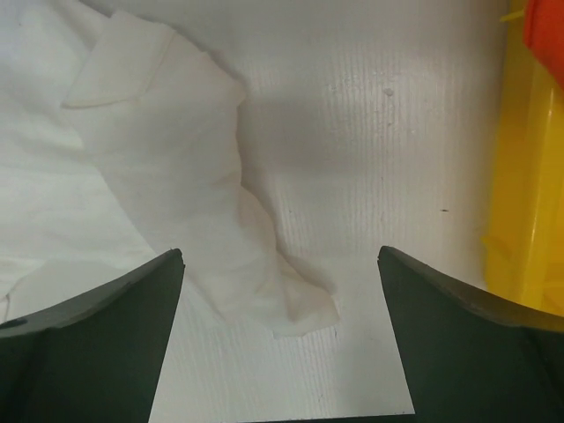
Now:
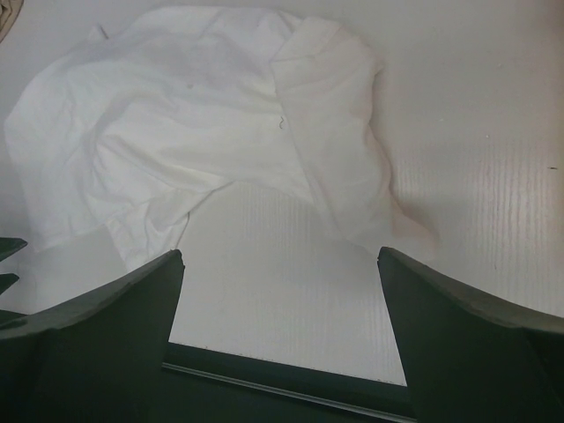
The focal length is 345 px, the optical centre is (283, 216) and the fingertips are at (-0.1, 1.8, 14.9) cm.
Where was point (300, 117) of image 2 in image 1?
[137, 196]
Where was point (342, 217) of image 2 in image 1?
[226, 305]
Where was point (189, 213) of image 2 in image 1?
[8, 296]
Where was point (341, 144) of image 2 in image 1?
[207, 225]
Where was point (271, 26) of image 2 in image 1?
[48, 31]
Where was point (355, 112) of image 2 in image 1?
[220, 182]
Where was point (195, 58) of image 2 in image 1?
out of view
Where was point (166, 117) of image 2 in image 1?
out of view
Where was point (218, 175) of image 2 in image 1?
[25, 258]
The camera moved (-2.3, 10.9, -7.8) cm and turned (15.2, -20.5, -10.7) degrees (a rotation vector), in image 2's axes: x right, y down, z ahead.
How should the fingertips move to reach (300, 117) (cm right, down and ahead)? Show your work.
In image 1: (137, 196)
Lens distortion: small
Corrected for the turn = (137, 196) rotated by (-15.2, 20.5, 10.7) degrees = (265, 273)
Shift in y = 273 - 117 = 156 px
Pixels from centre = 273 - 216 = 57 px
Depth = (focal length · move down - pixels from centre · move ahead) / shift = (345 · 10.9 - 57 · (-7.8)) / 156 = (3760.5 - (-444.6)) / 156 = 4205.1 / 156 = 27.0 cm
Right of the camera = (x - centre x) · depth / focal length = (300 - 283) · 27.0 / 345 = 1.3 cm
Down from the camera = (y - centre y) · depth / focal length = (117 - 216) · 27.0 / 345 = -7.7 cm
From the fingertips = (right, down, depth) - fingertips = (1.3, -7.7, 27.0) - (-0.1, 1.8, 14.9) = (1.4, -9.5, 12.1) cm
Would closing now pinch that exact spot? no
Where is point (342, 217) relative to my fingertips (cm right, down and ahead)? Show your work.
In image 1: (226, 305)
Lens distortion: small
Corrected for the turn = (226, 305) rotated by (-15.2, 20.5, 10.7) degrees = (325, 410)
Shift in y = 410 - 217 = 193 px
Pixels from centre = 410 - 216 = 194 px
Depth = (focal length · move down - pixels from centre · move ahead) / shift = (345 · 10.9 - 194 · (-7.8)) / 193 = (3760.5 - (-1513.2)) / 193 = 5273.7 / 193 = 27.3 cm
Right of the camera = (x - centre x) · depth / focal length = (342 - 283) · 27.3 / 345 = 4.7 cm
Down from the camera = (y - centre y) · depth / focal length = (217 - 216) · 27.3 / 345 = 0.1 cm
From the fingertips = (right, down, depth) - fingertips = (4.7, 0.1, 27.3) - (-0.1, 1.8, 14.9) = (4.8, -1.7, 12.4) cm
Would closing now pinch that exact spot? no
